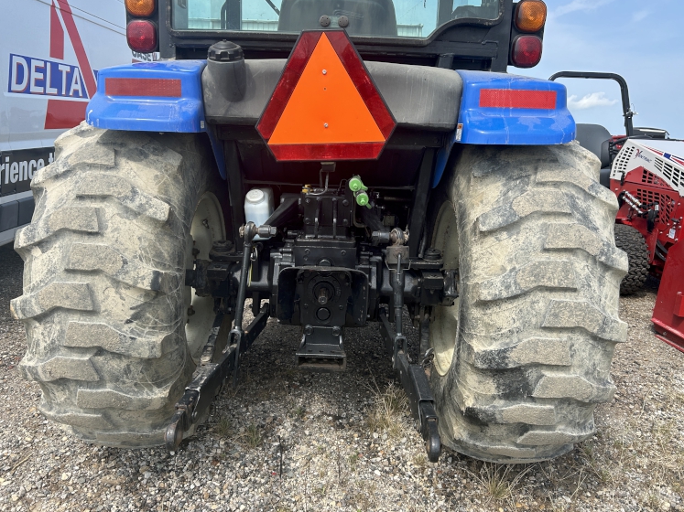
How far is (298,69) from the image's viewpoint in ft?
5.41

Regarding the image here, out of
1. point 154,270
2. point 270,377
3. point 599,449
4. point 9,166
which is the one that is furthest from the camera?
point 9,166

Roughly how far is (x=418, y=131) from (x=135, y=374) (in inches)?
53.0

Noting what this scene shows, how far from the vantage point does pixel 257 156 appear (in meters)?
2.35

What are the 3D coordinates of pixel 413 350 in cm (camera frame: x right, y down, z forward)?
(47, 62, 344)

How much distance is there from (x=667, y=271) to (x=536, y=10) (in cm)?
266

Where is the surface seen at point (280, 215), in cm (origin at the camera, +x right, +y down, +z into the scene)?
(-27, -18, 228)

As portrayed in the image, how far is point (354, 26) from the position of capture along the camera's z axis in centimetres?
242

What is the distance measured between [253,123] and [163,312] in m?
0.74

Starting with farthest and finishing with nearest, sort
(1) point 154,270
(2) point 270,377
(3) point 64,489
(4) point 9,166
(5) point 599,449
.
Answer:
(4) point 9,166 > (2) point 270,377 > (5) point 599,449 > (3) point 64,489 > (1) point 154,270

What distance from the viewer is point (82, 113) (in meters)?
5.56

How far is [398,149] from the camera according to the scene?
218 centimetres

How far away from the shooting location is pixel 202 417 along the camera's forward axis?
2.07 meters

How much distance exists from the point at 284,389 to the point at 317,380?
0.21 metres

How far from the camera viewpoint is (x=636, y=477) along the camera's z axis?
2.33 metres

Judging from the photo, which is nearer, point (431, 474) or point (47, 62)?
point (431, 474)

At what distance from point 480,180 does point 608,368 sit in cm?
79

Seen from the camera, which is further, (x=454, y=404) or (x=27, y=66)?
(x=27, y=66)

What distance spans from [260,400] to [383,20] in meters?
1.99

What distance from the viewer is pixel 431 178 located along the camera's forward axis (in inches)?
92.1

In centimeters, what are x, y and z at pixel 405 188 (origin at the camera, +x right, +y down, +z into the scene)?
(31, -33, 256)

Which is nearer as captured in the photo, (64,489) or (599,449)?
(64,489)

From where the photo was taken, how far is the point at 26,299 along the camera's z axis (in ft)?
5.67
